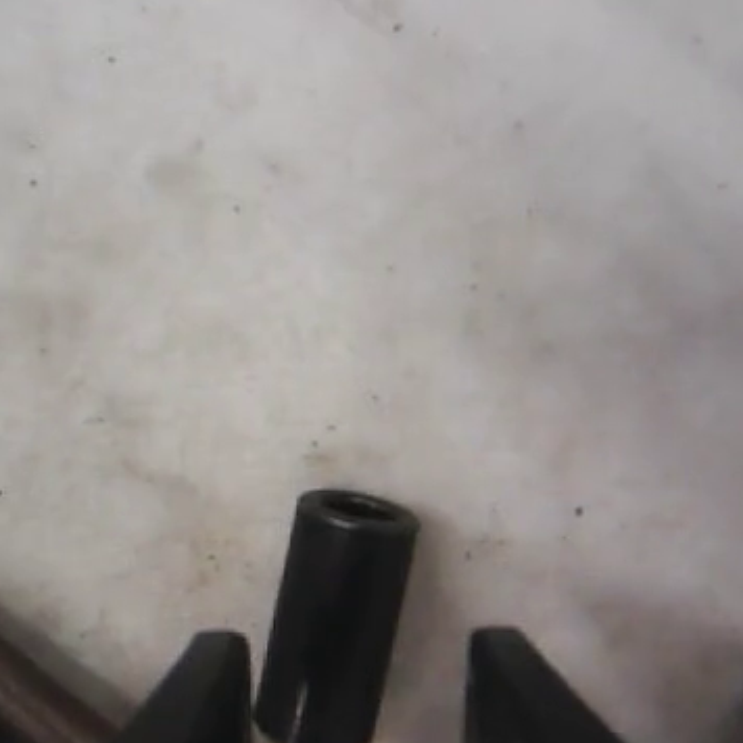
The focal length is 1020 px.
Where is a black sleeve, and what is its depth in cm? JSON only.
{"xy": [339, 591], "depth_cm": 14.0}
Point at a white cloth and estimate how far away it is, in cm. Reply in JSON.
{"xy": [631, 278], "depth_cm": 14.6}
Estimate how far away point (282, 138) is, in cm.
14.8
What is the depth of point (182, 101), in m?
0.149
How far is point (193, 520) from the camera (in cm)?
15.6
